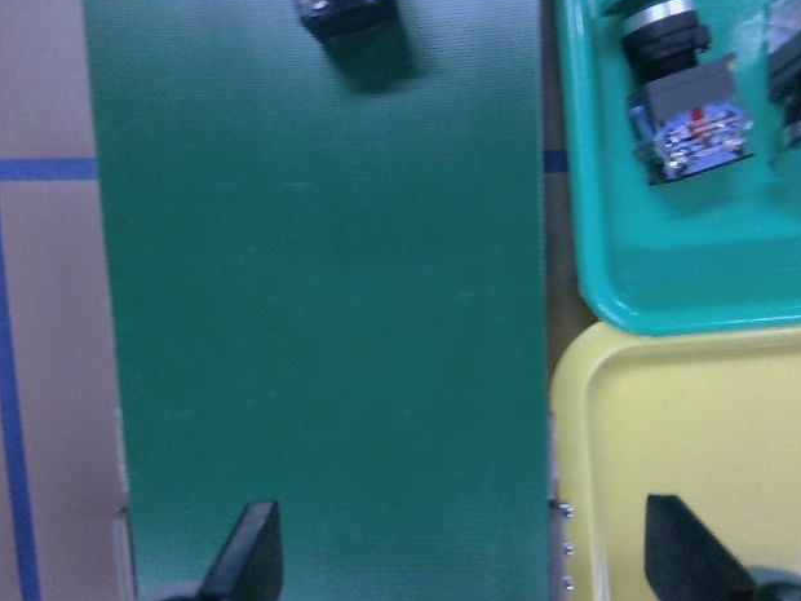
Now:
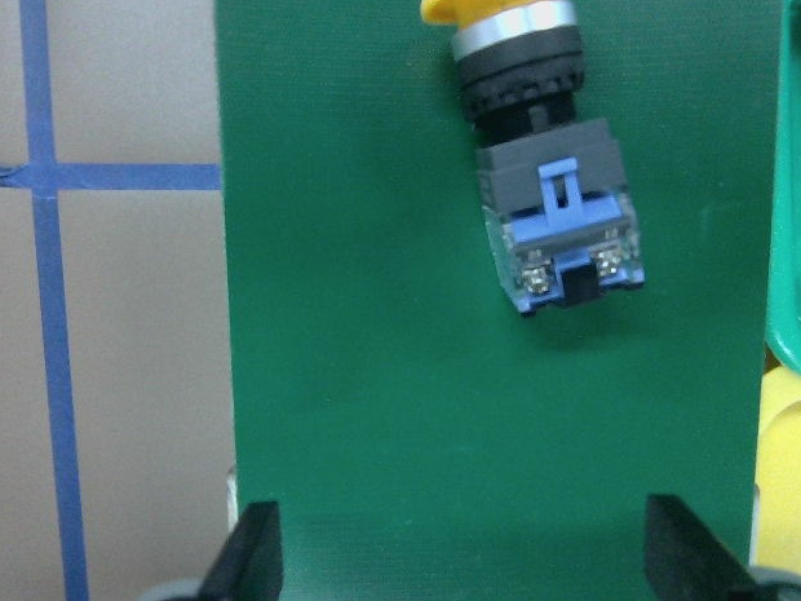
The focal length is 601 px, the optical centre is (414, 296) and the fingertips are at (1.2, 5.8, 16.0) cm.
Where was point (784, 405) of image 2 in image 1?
[602, 358]
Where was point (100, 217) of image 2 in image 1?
[33, 204]
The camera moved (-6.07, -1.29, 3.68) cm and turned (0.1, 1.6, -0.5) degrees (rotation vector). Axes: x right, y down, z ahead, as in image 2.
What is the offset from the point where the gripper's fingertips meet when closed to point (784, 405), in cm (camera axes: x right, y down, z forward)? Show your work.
Match in image 1: (602, 358)
Lens distortion: small
Without the rotation = (602, 358) rotated by (-0.1, -1.6, 0.5) degrees = (583, 360)
Parallax in x = 583 - 784 = -201 px
Pixels from centre = 583 - 414 = 169 px
Depth = (focal length * move right - pixels from centre * move ahead) / parallax = (601 * (-6.07) - 169 * 3.68) / (-201) = (-3648.07 - 621.92) / (-201) = -4269.99 / (-201) = 21.2 cm
Right of the camera = (x - centre x) * depth / focal length = (784 - 414) * 21.2 / 601 = 13.1 cm
Down from the camera = (y - centre y) * depth / focal length = (405 - 296) * 21.2 / 601 = 3.8 cm
From the fingertips = (right, down, depth) - fingertips = (13.1, 3.8, 21.2) - (1.2, 5.8, 16.0) = (11.9, -2.0, 5.2) cm
Would the fingertips close on that exact spot? no
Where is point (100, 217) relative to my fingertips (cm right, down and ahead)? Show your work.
Match in image 1: (33, 204)
Lens distortion: small
Without the rotation = (33, 204) rotated by (-0.1, -1.6, 0.5) degrees = (10, 200)
Parallax in x = 10 - 100 = -90 px
Pixels from centre = 10 - 414 = -404 px
Depth = (focal length * move right - pixels from centre * move ahead) / parallax = (601 * (-6.07) - (-404) * 3.68) / (-90) = (-3648.07 - (-1486.72)) / (-90) = -2161.35 / (-90) = 24.0 cm
Right of the camera = (x - centre x) * depth / focal length = (100 - 414) * 24.0 / 601 = -12.5 cm
Down from the camera = (y - centre y) * depth / focal length = (217 - 296) * 24.0 / 601 = -3.2 cm
From the fingertips = (right, down, depth) - fingertips = (-12.5, -3.2, 24.0) - (1.2, 5.8, 16.0) = (-13.7, -9.0, 8.0) cm
Would the fingertips close on that exact spot? no
